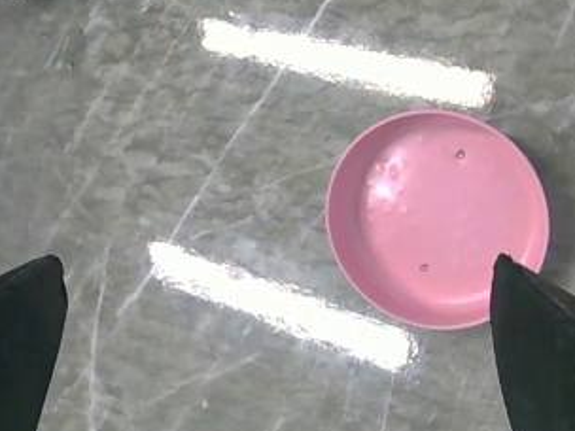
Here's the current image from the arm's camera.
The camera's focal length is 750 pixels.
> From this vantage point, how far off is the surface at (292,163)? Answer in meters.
approximately 0.437 m
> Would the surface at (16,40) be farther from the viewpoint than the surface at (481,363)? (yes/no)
yes
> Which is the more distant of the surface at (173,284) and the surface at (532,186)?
the surface at (173,284)
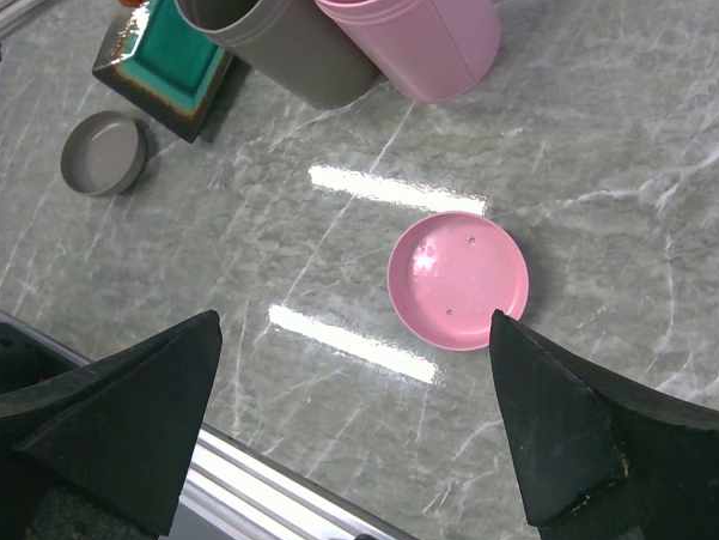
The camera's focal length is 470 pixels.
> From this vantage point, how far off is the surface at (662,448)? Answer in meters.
approximately 0.060 m
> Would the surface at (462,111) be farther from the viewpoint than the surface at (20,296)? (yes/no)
no
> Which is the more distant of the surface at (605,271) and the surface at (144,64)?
the surface at (144,64)
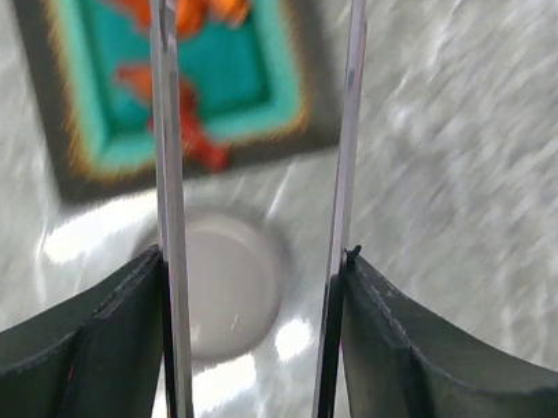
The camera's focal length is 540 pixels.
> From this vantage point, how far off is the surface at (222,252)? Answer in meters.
approximately 0.395 m
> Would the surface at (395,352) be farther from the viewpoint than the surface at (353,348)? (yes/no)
no
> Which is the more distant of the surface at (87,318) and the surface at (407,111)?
the surface at (407,111)
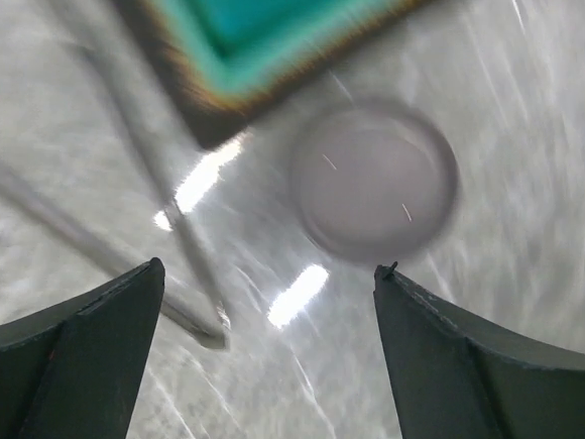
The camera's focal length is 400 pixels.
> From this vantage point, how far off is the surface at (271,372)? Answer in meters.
approximately 0.312 m
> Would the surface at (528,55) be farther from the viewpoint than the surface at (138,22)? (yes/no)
yes
